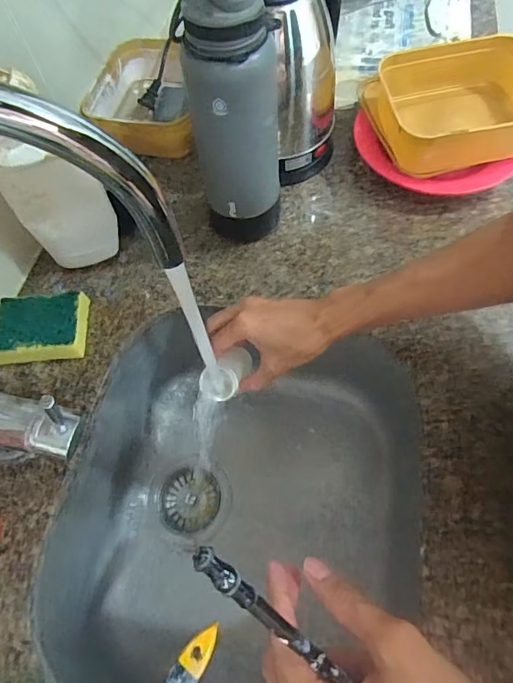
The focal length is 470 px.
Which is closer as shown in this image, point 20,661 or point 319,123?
point 20,661

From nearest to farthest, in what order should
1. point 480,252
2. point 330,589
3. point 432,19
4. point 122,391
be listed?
point 330,589
point 480,252
point 122,391
point 432,19

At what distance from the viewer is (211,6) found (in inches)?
13.77

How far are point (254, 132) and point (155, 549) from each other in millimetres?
537

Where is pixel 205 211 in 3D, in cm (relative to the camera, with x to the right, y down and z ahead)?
(-6.8, -17.4, 60.9)

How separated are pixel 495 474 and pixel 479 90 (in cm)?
51.1

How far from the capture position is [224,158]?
0.471m

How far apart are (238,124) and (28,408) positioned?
326 millimetres

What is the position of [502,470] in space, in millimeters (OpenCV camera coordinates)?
(229, 117, 454)

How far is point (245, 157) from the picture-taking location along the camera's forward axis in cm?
47.1

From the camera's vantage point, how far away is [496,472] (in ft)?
1.491

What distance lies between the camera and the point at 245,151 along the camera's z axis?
1.523 ft

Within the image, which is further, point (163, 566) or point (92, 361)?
point (163, 566)

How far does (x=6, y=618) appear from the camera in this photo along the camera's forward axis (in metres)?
0.430

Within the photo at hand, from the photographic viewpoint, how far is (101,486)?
0.672 meters

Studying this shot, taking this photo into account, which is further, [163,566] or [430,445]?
[163,566]

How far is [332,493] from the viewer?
2.160 ft

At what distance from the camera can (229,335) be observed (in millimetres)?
476

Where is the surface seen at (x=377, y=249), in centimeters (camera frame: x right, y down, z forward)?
(15.1, -11.7, 57.6)

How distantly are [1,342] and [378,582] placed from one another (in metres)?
0.510

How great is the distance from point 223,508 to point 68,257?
39.5cm

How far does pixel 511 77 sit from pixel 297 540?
68.8cm

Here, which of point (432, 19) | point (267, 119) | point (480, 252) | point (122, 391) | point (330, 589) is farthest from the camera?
point (432, 19)
